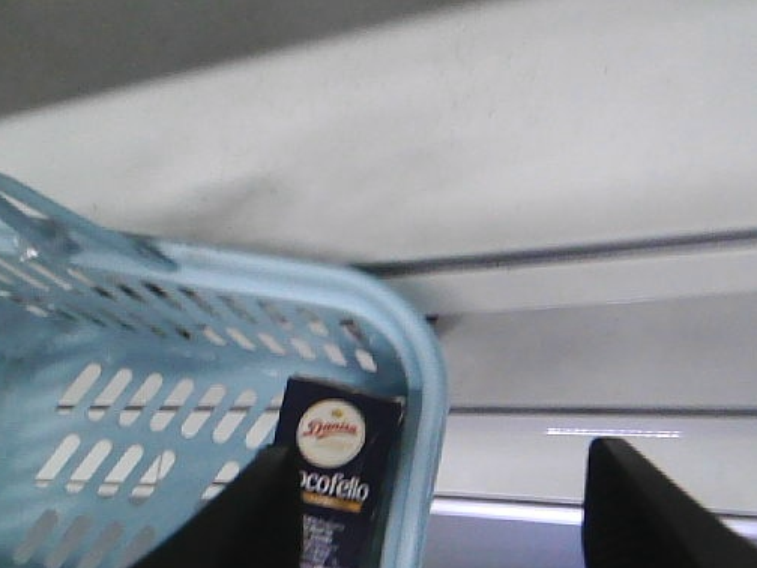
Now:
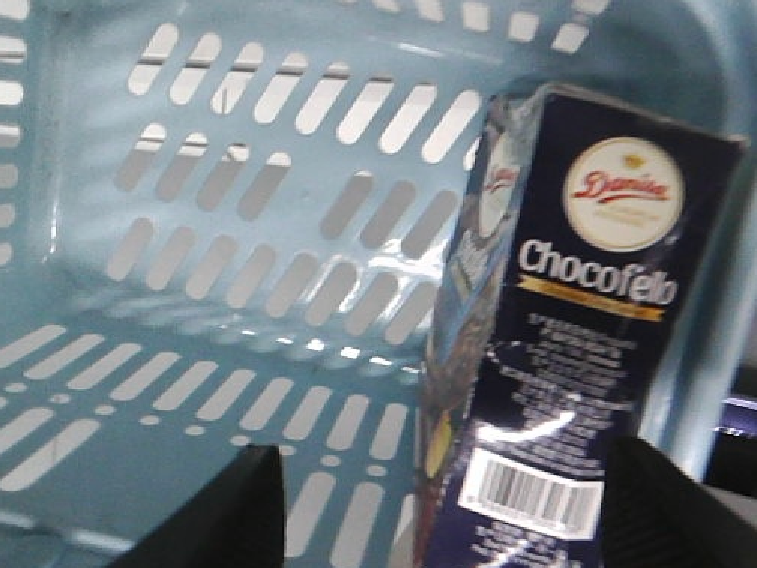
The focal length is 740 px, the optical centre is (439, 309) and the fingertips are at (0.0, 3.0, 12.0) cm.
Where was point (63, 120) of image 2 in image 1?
[1, 435]
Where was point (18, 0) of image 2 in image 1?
out of view
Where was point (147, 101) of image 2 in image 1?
[70, 418]
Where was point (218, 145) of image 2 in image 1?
[120, 448]
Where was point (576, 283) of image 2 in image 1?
[304, 487]
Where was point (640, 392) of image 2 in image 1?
[354, 561]
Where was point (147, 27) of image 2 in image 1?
[79, 367]
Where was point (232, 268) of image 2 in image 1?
[118, 547]
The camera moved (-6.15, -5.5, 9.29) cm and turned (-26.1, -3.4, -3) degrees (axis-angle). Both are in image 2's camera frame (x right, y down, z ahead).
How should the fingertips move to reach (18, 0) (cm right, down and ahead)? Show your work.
In image 1: out of view, so can't triangulate
Depth by eye ≈ 27.9 cm
Right of the camera ≈ -15.7 cm
Down from the camera ≈ -11.6 cm
From the fingertips = (right, down, depth) - fingertips = (-15.7, -11.6, 27.9) - (0.0, 3.0, 12.0) = (-15.7, -14.6, 15.9) cm
Between the fingers? no
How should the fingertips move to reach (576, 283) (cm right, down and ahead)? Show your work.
In image 1: (304, 487)
Lens distortion: small
With the camera's turn undone = (304, 487) rotated by (26.1, 3.4, 3) degrees = (350, 138)
Disparity in x = 350 - 576 = -226 px
Pixels from centre = 350 - 439 = -89 px
Depth = (focal length · move right - pixels from centre · move ahead) / disparity = (740 · (-6.15) - (-89) · 9.29) / (-226) = (-4551 - (-826.81)) / (-226) = -3724.19 / (-226) = 16.5 cm
Right of the camera = (x - centre x) · depth / focal length = (576 - 439) · 16.5 / 740 = 3.1 cm
Down from the camera = (y - centre y) · depth / focal length = (283 - 309) · 16.5 / 740 = -0.6 cm
From the fingertips = (right, down, depth) - fingertips = (3.1, -0.6, 16.5) - (0.0, 3.0, 12.0) = (3.1, -3.6, 4.5) cm
Between the fingers? no
